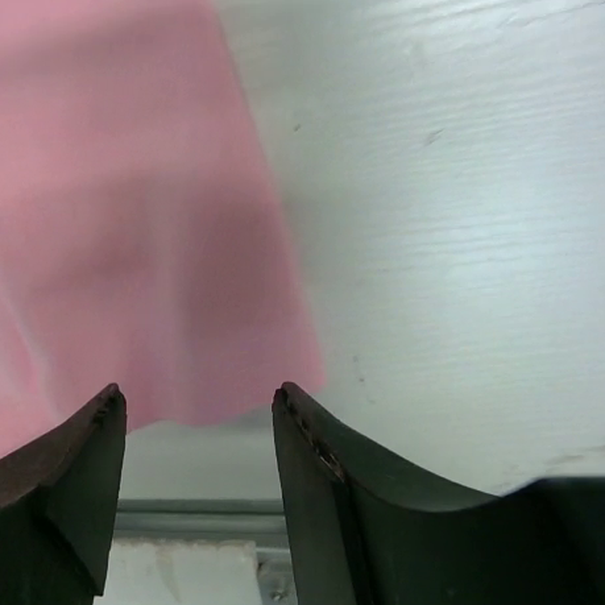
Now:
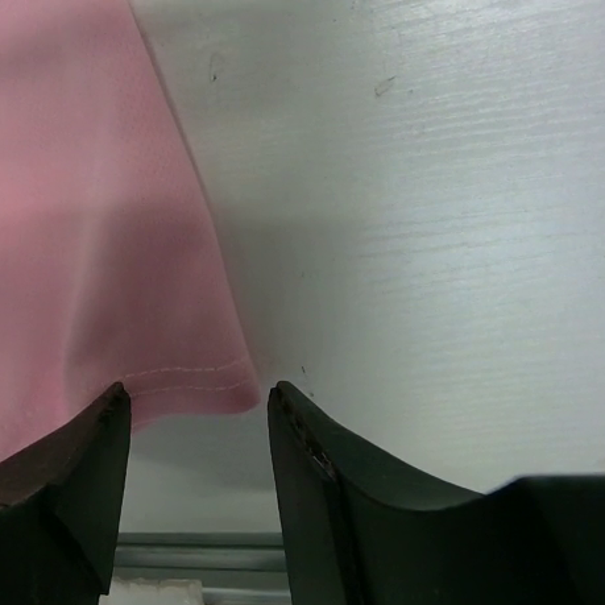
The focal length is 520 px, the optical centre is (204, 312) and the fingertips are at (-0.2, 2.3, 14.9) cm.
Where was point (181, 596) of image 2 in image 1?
[237, 554]
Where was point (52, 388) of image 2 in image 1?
[146, 364]
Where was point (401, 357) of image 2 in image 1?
[438, 349]
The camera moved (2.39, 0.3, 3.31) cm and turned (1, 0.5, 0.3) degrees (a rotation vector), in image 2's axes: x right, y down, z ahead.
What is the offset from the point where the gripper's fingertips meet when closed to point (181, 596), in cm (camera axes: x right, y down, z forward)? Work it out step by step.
Same point in image 1: (237, 554)
Lens distortion: small
Corrected for the turn = (237, 554) rotated by (-1, -0.5, -0.3) degrees = (234, 565)
Disparity in x = 234 − 181 = 53 px
Pixels from centre = 234 − 204 = 30 px
Depth = (focal length × move right − pixels from centre × move ahead) ÷ disparity = (520 × 2.39 − 30 × 3.31) ÷ 53 = (1242.8 − 99.3) ÷ 53 = 1143.5 ÷ 53 = 21.6 cm
Right of the camera ≈ -1.0 cm
Down from the camera ≈ 12.0 cm
Offset = (right, down, depth) − fingertips = (-1.0, 12.0, 21.6) − (-0.2, 2.3, 14.9) = (-0.8, 9.7, 6.7) cm
Between the fingers? no
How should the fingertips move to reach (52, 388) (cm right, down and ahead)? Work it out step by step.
Same point in image 1: (146, 364)
Lens distortion: small
Corrected for the turn = (146, 364) rotated by (-1, -0.5, -0.3) degrees = (142, 374)
Disparity in x = 142 − 52 = 90 px
Pixels from centre = 142 − 204 = -62 px
Depth = (focal length × move right − pixels from centre × move ahead) ÷ disparity = (520 × 2.39 − (-62) × 3.31) ÷ 90 = (1242.8 − (-205.22)) ÷ 90 = 1448.02 ÷ 90 = 16.1 cm
Right of the camera = (x − centre x) × depth ÷ focal length = (52 − 204) × 16.1 ÷ 520 = -4.7 cm
Down from the camera = (y − centre y) × depth ÷ focal length = (388 − 312) × 16.1 ÷ 520 = 2.4 cm
Offset = (right, down, depth) − fingertips = (-4.7, 2.4, 16.1) − (-0.2, 2.3, 14.9) = (-4.5, 0.1, 1.2) cm
Between the fingers? maybe
